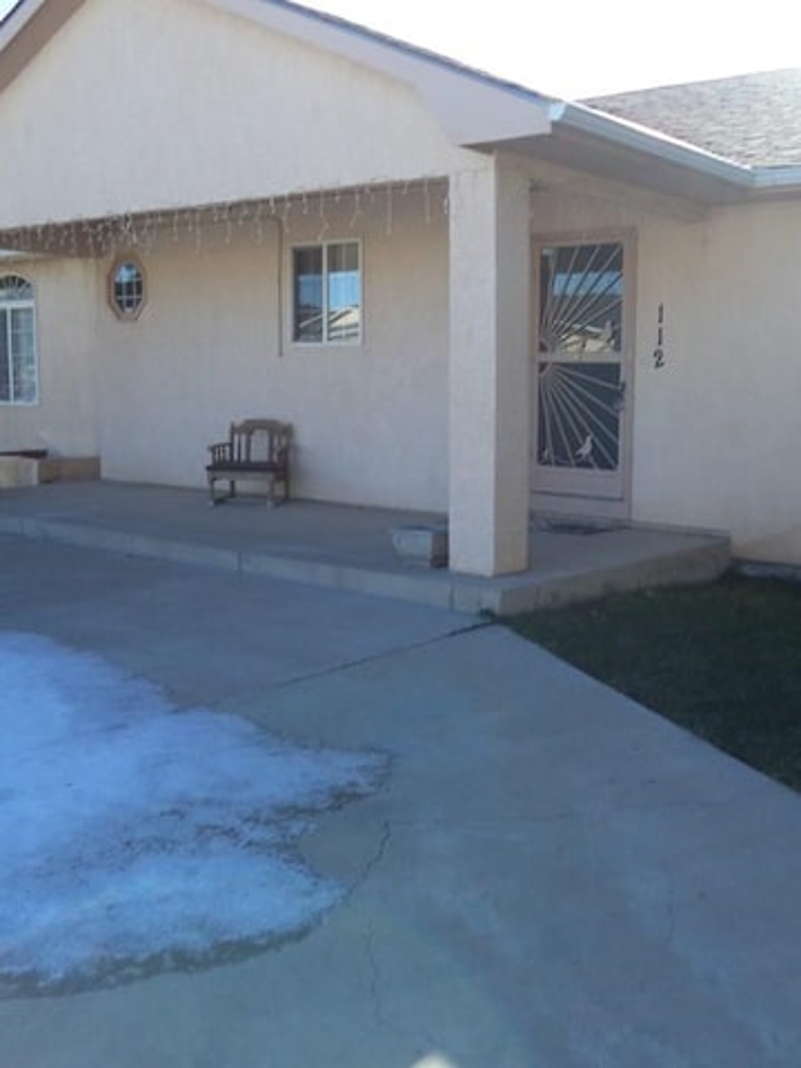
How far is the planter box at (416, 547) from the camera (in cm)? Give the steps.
Edge pixels: (392, 545), (449, 545)
Real size ≈ 39.1 cm
Size in pixels = 449 - 392 = 57 px
Focal length ≈ 1140 px
Depth = focal length · real size / size in pixels = 1140 · 39.1 / 57 = 782.0 cm
